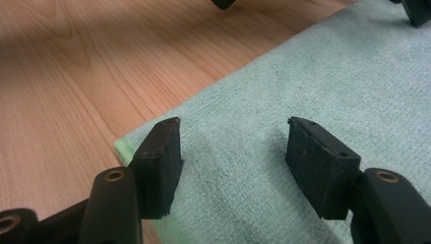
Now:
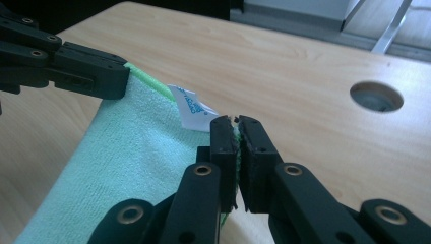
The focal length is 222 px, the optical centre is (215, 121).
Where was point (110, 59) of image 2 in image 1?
moved
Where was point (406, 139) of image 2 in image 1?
out of view
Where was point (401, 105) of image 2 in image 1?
out of view
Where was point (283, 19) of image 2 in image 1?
out of view
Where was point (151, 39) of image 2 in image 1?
out of view
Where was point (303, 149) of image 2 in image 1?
out of view
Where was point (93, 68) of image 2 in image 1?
moved
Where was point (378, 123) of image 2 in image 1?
out of view
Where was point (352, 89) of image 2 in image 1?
out of view
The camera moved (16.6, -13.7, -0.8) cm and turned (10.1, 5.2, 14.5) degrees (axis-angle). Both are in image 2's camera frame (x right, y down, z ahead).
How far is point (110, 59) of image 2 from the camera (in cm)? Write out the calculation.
Match in image 1: it moved, so can't triangulate
Depth by eye ≈ 14.3 cm
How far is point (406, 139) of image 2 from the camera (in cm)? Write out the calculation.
Match in image 1: out of view, so can't triangulate
Depth by eye ≈ 19.9 cm
